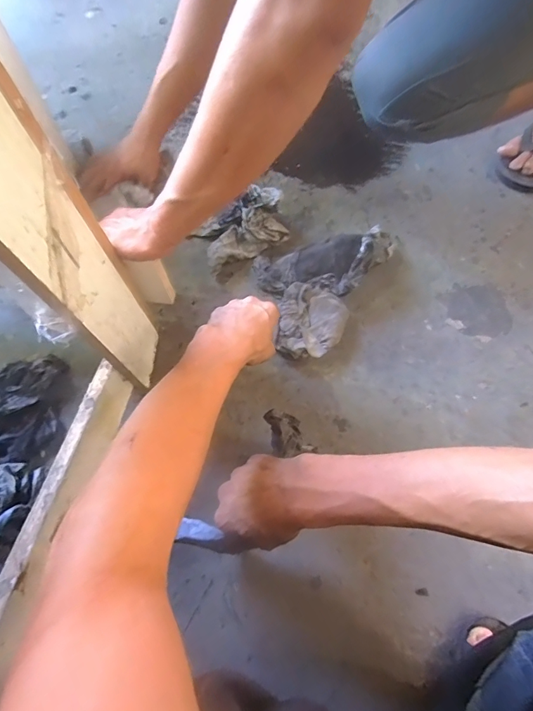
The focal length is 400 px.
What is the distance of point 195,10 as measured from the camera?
59.1cm

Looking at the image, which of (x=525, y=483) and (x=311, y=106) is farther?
(x=311, y=106)

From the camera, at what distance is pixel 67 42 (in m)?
0.900

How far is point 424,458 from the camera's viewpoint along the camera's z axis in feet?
0.943

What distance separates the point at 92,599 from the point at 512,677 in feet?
0.865

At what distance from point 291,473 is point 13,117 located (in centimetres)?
35.7

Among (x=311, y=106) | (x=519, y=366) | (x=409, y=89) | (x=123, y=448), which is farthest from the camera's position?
(x=519, y=366)

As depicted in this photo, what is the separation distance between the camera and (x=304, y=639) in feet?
1.670

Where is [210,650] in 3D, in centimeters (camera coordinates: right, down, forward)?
(-7.2, 38.0, 50.3)

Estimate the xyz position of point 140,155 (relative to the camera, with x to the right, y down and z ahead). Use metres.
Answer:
(-0.212, -0.335, 0.671)

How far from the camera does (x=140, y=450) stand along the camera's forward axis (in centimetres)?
24.1

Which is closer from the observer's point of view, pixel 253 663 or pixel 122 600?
pixel 122 600

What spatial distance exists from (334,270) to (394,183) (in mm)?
235

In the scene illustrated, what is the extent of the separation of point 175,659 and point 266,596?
1.327 feet

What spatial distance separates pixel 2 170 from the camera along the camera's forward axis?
298 mm

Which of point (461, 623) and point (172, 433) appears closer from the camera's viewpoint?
point (172, 433)

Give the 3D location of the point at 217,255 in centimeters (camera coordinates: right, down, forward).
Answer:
(-8.2, -16.6, 66.1)

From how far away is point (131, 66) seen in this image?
87.6 cm

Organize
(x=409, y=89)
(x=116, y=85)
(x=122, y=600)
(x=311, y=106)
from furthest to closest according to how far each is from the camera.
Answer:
(x=116, y=85) > (x=409, y=89) > (x=311, y=106) > (x=122, y=600)

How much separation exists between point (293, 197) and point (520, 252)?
41.3 centimetres

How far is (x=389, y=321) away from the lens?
667mm

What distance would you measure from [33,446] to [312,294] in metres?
0.478

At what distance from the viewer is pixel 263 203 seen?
660 mm
